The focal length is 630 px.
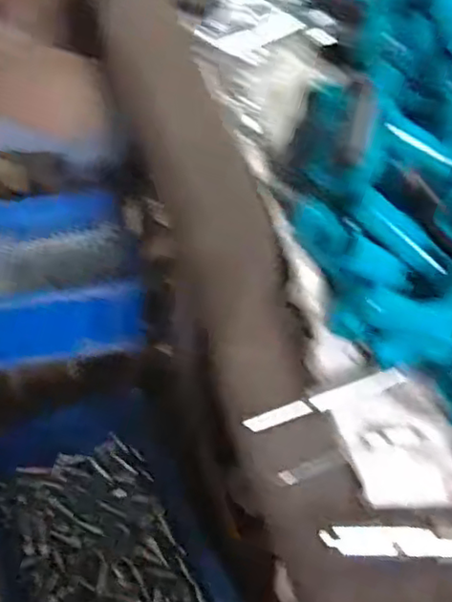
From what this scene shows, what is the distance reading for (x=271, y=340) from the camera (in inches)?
21.73

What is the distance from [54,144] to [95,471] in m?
0.57

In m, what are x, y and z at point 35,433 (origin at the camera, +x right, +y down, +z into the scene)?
(-0.317, 0.224, 1.022)

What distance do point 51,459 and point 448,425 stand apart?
2.297 ft

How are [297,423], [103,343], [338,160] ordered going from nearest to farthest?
[297,423] → [338,160] → [103,343]

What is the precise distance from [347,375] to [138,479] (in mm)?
588

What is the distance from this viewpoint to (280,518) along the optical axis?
47.2 cm

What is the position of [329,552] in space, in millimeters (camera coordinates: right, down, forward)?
(74, 184, 446)

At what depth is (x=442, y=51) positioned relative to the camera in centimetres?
65.4

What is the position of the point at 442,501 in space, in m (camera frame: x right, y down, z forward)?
(0.170, 0.160, 0.494)

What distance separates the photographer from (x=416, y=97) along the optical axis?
66.1 centimetres

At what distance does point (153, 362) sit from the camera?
1.21 m

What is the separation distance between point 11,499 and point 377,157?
29.34 inches

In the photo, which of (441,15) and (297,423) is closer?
(297,423)

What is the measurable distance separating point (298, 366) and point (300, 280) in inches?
3.23

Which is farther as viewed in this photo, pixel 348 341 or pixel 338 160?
pixel 338 160

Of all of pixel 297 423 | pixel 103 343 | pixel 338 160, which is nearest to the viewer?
pixel 297 423

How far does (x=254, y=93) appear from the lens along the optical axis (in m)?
0.78

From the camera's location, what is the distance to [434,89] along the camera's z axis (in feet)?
2.14

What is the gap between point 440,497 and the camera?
1.629 ft

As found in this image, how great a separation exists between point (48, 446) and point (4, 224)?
365 mm

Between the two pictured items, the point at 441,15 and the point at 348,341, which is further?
the point at 441,15

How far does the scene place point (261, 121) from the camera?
0.73 metres
